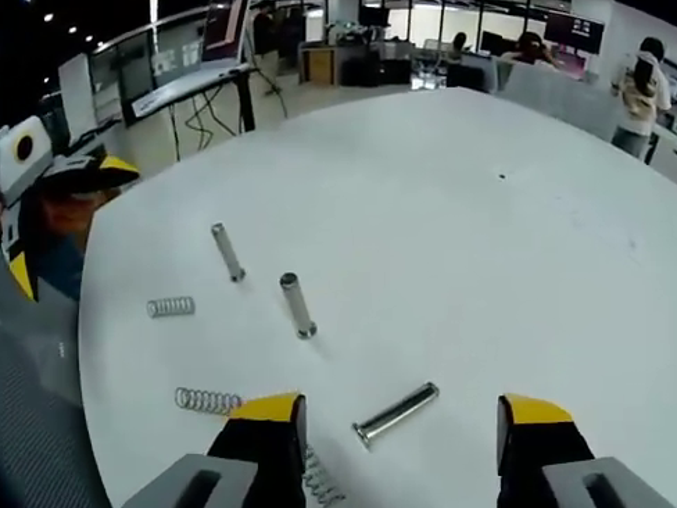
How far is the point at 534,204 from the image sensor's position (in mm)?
323

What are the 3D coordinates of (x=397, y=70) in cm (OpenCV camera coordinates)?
(79.4, -293.1, 394.6)

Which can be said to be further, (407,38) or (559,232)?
(407,38)

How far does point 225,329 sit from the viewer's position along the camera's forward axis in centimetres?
22.8

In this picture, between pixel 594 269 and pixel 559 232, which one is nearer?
pixel 594 269

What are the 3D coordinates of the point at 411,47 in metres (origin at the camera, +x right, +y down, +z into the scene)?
(1.014, -3.430, 3.884)

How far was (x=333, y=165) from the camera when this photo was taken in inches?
17.01

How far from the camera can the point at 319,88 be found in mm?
4137

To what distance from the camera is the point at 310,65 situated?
4135mm

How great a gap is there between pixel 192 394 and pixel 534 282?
308 mm

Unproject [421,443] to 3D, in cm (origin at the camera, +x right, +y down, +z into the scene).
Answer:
(4.6, 11.5, 14.6)

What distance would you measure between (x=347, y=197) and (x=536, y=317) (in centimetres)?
25.1

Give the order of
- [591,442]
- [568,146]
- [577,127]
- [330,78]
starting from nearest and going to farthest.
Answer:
1. [591,442]
2. [568,146]
3. [577,127]
4. [330,78]

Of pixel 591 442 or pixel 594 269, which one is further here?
pixel 594 269

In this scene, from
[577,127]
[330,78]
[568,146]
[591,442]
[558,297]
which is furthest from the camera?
[330,78]

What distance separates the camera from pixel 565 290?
215mm

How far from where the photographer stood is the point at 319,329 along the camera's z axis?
0.220 meters

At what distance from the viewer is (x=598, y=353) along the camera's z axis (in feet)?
0.525

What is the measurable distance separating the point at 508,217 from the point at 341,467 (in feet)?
1.021

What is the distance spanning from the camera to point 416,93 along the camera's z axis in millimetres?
828

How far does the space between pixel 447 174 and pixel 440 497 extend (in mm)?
388

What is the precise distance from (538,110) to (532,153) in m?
0.549

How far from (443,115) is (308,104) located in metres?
3.123
